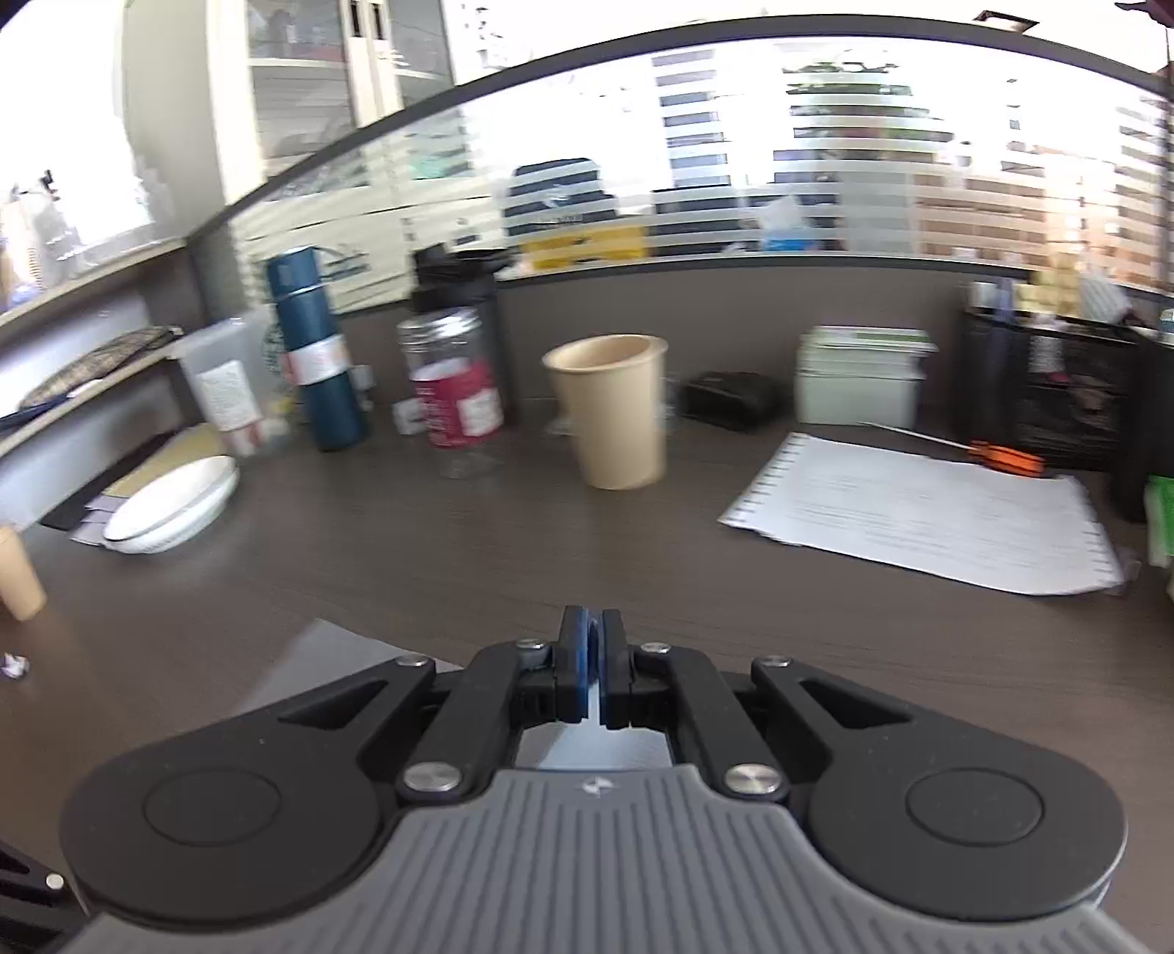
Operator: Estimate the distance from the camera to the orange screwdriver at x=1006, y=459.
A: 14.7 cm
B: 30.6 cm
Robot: B
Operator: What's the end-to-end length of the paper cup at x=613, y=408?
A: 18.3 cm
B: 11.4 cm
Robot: B
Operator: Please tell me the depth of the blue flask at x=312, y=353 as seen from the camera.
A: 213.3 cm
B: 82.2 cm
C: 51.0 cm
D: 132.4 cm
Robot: C
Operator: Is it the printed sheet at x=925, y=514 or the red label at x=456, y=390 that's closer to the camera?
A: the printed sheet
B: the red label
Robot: A
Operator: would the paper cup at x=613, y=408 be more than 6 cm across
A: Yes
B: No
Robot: A
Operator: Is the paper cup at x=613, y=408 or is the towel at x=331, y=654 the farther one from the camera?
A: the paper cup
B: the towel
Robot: A
